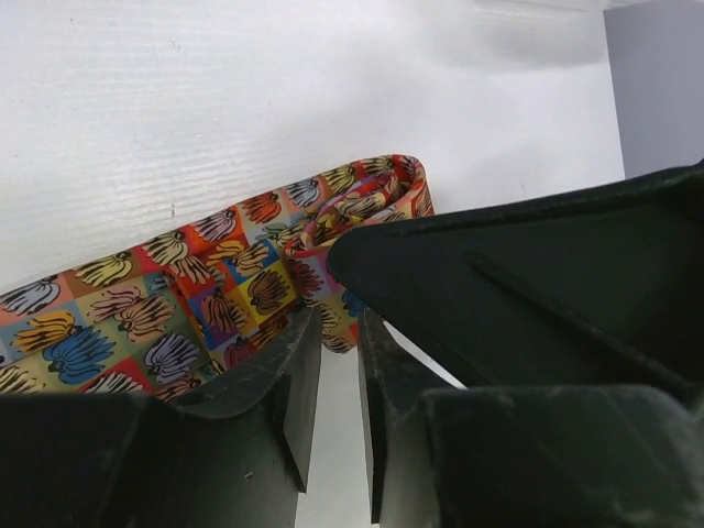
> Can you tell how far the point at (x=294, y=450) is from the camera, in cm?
approximately 10.5cm
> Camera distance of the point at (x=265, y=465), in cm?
approximately 7.5cm
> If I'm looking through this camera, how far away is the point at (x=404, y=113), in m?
approximately 0.248m
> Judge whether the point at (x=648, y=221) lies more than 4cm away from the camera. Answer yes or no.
yes
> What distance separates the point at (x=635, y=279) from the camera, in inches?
approximately 3.6in
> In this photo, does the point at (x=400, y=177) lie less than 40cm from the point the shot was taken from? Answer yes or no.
yes
